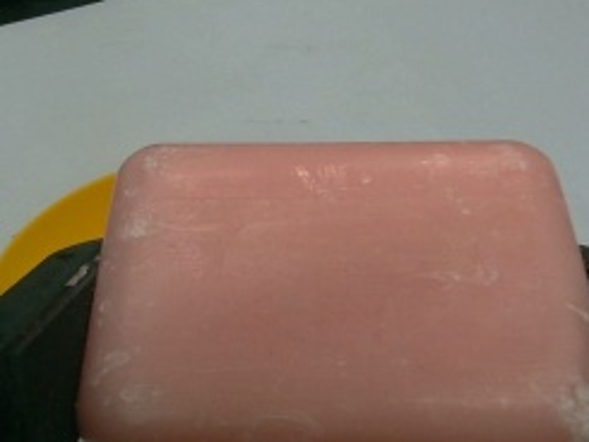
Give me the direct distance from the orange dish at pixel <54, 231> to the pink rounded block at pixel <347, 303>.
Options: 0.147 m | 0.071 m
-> 0.147 m
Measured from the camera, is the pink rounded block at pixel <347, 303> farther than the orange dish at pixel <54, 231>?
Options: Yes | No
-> No
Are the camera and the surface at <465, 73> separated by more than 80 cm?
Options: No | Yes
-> No
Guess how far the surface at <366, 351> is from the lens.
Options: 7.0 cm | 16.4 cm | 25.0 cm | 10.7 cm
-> 7.0 cm
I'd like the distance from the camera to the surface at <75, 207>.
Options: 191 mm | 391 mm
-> 191 mm
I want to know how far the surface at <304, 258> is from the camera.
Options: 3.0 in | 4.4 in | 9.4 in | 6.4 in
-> 3.0 in
